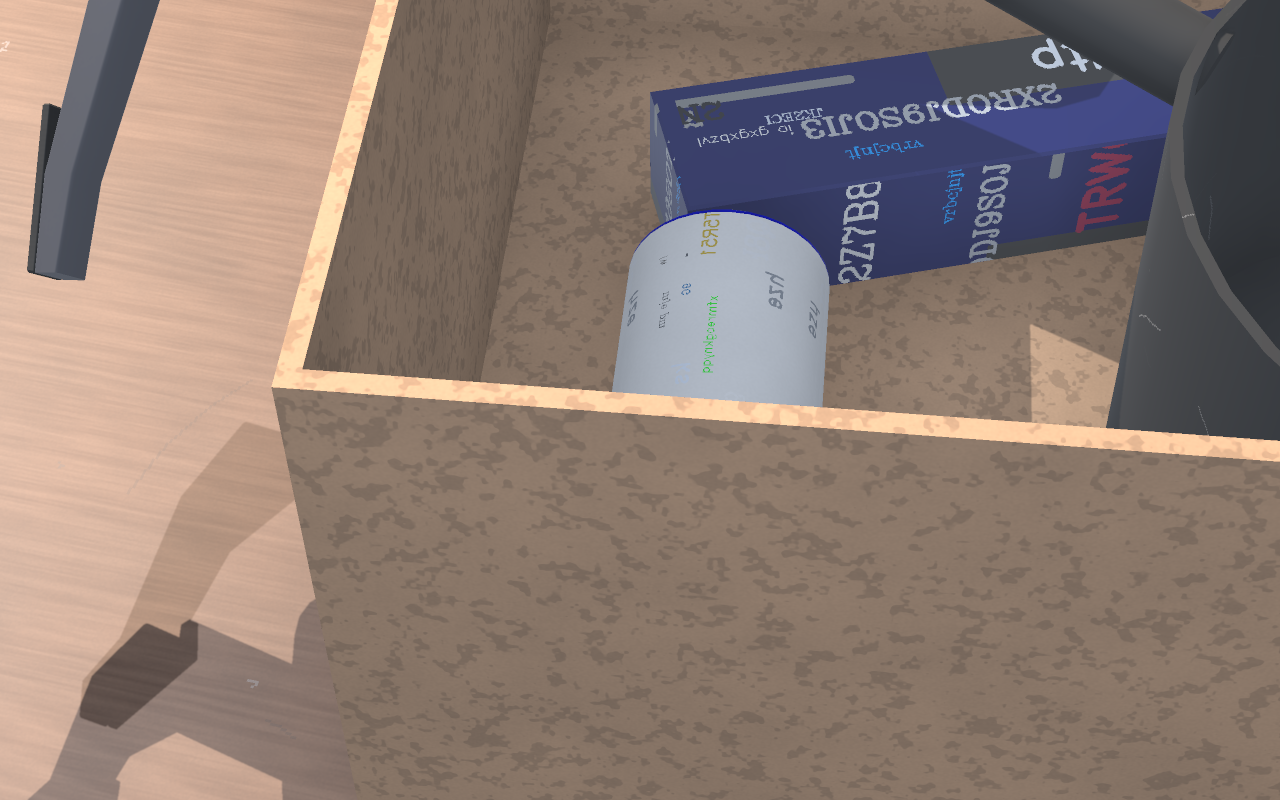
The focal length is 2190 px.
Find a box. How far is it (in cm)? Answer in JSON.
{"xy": [919, 155], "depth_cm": 59.1}
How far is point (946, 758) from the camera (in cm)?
44.4
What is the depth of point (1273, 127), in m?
0.570
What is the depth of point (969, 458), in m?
0.370
